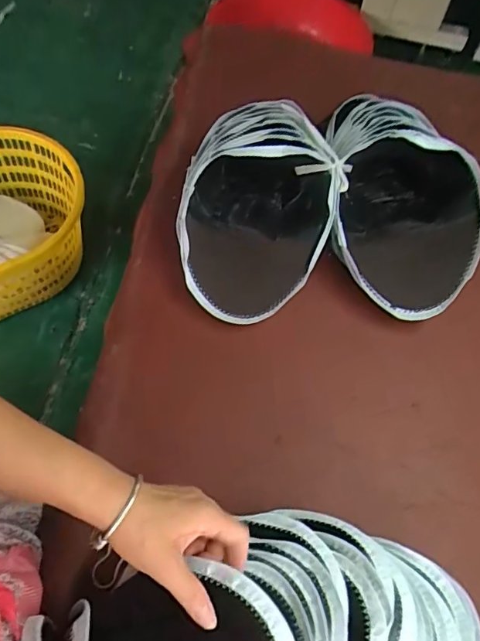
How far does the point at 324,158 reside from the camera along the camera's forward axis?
68.3cm

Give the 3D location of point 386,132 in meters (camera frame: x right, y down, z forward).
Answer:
(0.194, -0.247, 0.692)

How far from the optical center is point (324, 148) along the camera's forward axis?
2.302ft

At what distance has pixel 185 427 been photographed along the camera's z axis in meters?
0.594

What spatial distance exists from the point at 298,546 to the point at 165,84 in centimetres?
144.7

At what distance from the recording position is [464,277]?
2.282 feet

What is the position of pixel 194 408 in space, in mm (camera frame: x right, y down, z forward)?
(-53, 103, 598)

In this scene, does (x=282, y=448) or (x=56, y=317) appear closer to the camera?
(x=282, y=448)

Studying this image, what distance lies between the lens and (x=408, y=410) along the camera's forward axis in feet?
2.212

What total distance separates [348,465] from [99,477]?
34.3 cm

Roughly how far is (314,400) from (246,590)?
260 millimetres

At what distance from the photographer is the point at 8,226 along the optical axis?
1.519 metres

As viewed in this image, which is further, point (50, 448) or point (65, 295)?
point (65, 295)

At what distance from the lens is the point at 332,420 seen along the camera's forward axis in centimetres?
63.1

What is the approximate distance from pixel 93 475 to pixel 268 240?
15.99 inches

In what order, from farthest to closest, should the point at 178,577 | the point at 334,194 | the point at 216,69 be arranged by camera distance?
the point at 216,69, the point at 334,194, the point at 178,577

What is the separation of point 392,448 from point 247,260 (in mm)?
305

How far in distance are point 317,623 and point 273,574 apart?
2.06 inches

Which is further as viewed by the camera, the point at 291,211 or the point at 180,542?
the point at 291,211

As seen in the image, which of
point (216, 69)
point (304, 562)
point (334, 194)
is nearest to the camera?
point (304, 562)

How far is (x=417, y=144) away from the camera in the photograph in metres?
0.702

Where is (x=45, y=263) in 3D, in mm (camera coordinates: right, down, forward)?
(-481, -141, 1269)

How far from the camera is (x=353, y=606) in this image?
1.455 feet
